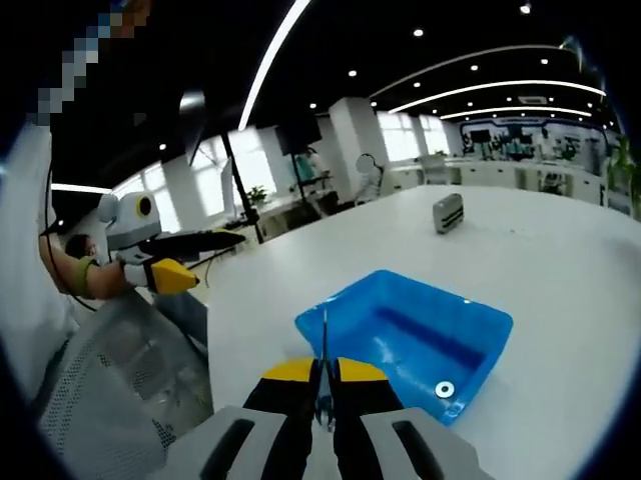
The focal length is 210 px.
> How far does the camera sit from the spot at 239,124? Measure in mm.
3373 millimeters
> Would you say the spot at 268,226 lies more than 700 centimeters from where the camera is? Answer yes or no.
no
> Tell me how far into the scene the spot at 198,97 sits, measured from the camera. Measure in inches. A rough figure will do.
20 inches
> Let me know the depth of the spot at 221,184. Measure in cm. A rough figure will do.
96 centimeters
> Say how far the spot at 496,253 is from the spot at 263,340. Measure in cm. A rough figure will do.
40 centimeters
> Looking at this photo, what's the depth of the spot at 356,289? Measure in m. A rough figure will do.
0.23 meters
